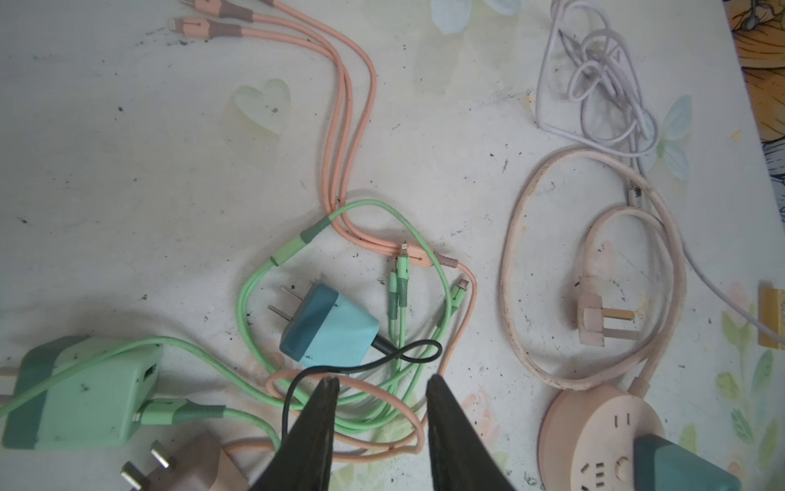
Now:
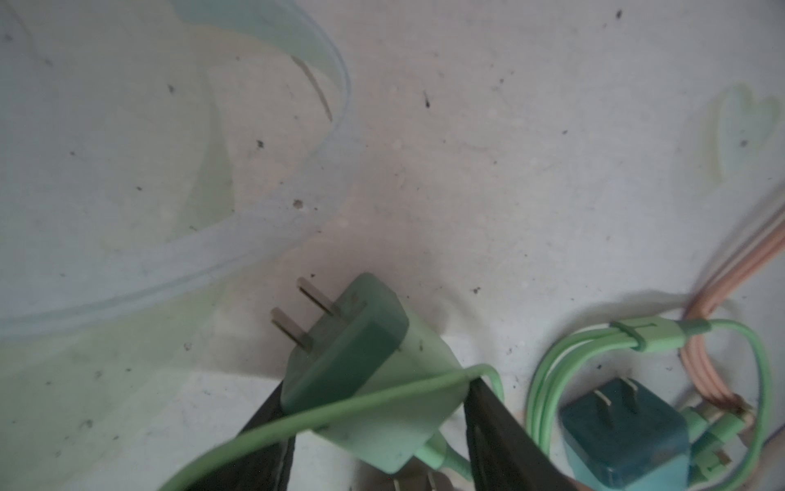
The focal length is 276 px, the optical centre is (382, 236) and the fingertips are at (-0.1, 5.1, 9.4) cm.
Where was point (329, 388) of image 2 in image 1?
out of view
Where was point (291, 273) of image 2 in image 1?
out of view
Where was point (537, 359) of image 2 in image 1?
[233, 310]
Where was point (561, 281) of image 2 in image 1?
[208, 255]
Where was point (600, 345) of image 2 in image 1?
[258, 275]
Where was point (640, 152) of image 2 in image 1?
[201, 156]
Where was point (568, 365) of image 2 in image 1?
[245, 300]
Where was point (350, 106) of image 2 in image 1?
out of view
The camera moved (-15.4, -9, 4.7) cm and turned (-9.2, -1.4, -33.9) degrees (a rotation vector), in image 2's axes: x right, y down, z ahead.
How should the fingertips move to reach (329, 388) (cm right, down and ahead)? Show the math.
Match in image 1: out of view, so can't triangulate
Estimated depth ≈ 7.5 cm
Right of the camera ≈ -1.4 cm
Down from the camera ≈ 3.9 cm
From the fingertips = (right, down, depth) - fingertips = (-1.4, 3.9, 7.5) - (-0.1, 5.1, 9.4) = (-1.3, -1.2, -1.9) cm
Would closing now pinch that exact spot? no
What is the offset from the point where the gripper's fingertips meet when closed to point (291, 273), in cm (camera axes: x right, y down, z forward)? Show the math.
Match in image 1: out of view, so can't triangulate
Estimated depth ≈ 9.3 cm
Right of the camera = (x - centre x) × depth / focal length = (291 - 382) × 9.3 / 276 = -3.1 cm
Down from the camera = (y - centre y) × depth / focal length = (273 - 236) × 9.3 / 276 = 1.2 cm
From the fingertips = (right, down, depth) - fingertips = (-3.1, 1.2, 9.3) - (-0.1, 5.1, 9.4) = (-3.0, -3.9, -0.1) cm
Would closing now pinch that exact spot? no
